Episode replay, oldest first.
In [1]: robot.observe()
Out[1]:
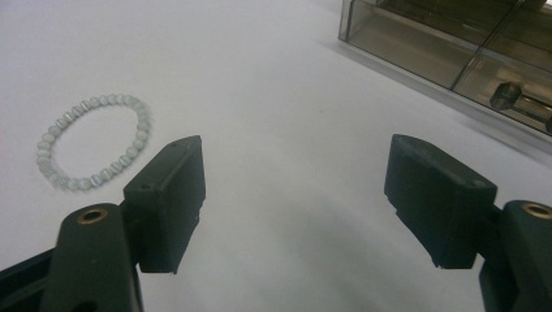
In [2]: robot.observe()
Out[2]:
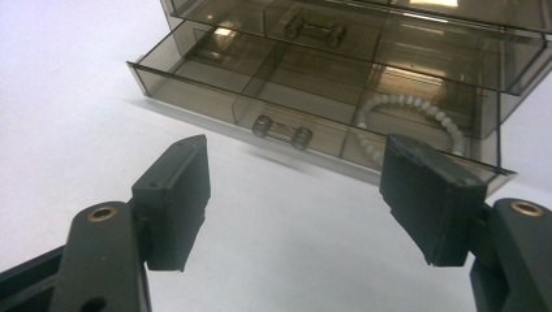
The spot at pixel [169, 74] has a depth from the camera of 17.7 centimeters.
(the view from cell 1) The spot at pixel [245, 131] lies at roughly 15.8 centimeters from the camera.
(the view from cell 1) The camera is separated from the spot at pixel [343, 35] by 18.6 centimeters.
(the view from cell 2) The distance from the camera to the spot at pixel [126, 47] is 25.2 centimeters.
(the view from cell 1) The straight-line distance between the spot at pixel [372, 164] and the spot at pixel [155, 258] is 11.0 centimeters.
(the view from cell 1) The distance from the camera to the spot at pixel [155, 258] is 6.9 centimeters.
